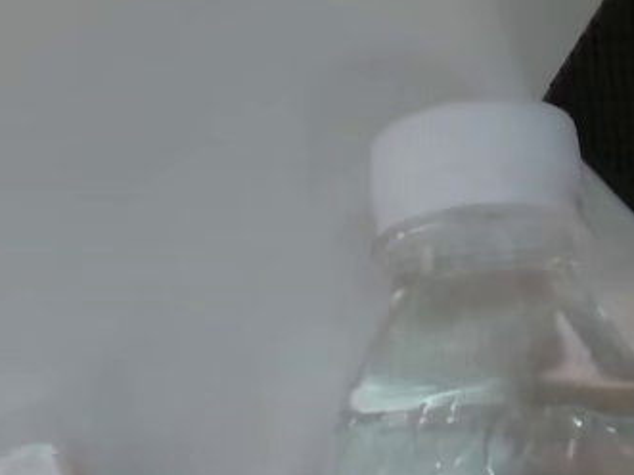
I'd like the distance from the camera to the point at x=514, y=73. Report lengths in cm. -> 22 cm
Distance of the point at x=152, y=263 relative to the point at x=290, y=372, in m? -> 0.03 m
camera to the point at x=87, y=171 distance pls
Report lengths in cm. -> 21 cm
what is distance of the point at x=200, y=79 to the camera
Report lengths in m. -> 0.22 m
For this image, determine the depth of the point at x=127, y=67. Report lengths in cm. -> 22 cm
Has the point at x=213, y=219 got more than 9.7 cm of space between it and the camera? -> yes
